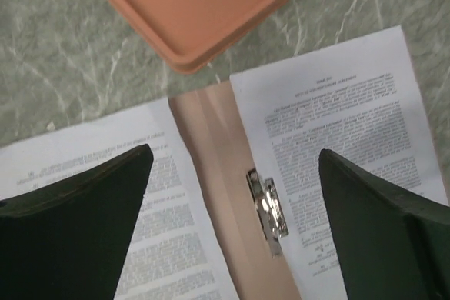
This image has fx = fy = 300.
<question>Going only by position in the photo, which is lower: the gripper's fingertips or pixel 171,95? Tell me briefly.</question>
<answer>In the photo, the gripper's fingertips appear lower than pixel 171,95.</answer>
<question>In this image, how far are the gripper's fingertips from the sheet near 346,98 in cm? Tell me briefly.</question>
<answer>23.7 cm from the fingertips.</answer>
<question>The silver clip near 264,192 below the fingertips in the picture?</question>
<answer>Yes.</answer>
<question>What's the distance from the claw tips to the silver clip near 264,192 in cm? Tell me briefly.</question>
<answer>Something like 20.3 cm.</answer>
